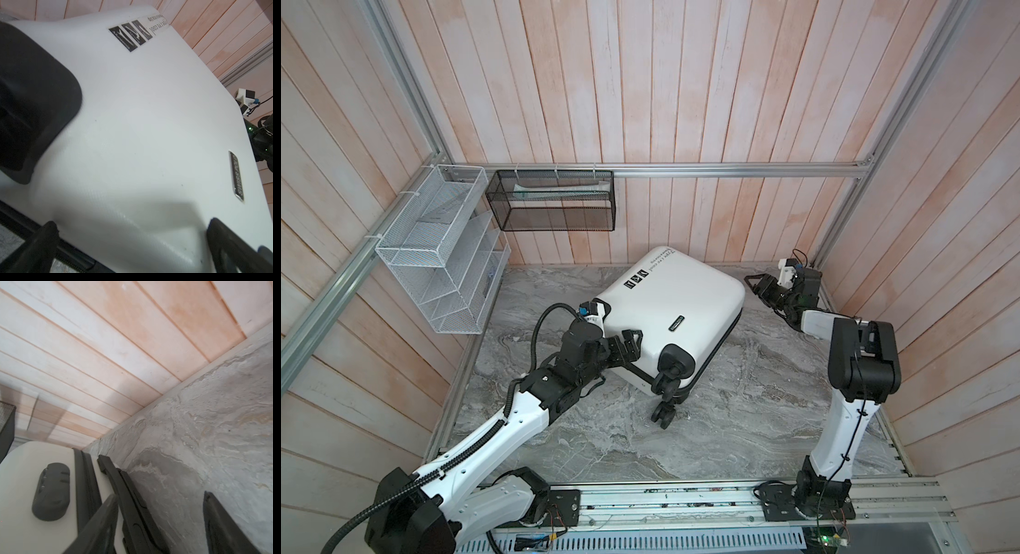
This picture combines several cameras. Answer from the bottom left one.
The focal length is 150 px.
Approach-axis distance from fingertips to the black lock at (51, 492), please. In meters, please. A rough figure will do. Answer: Roughly 0.06 meters
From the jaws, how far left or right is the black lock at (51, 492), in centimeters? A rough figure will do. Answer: 12 centimeters left
